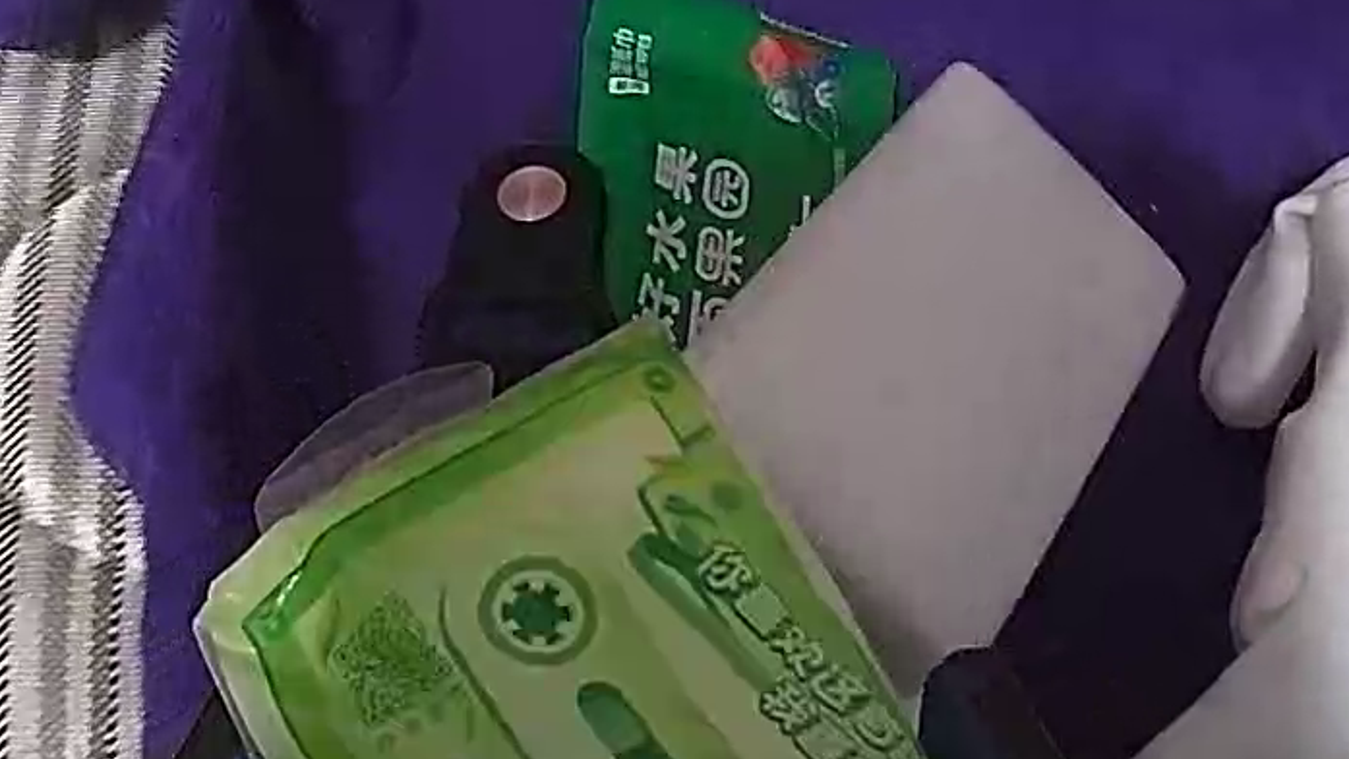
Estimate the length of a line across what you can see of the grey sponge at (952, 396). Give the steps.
Actual size ≈ 4.8 cm
Endpoints: (787, 240), (1071, 508)
Size in the image = √((1071 - 787)² + (508 - 240)²) = 390 px
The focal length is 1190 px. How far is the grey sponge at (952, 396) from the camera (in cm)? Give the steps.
Depth = focal length × actual size / size in the image = 1190 × 4.8 / 390 = 14.6 cm
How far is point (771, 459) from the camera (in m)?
0.127
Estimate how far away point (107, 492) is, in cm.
15.7
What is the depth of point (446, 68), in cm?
18.6
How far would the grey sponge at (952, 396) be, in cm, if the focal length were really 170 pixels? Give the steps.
Depth = focal length × actual size / size in the image = 170 × 4.8 / 390 = 2.1 cm
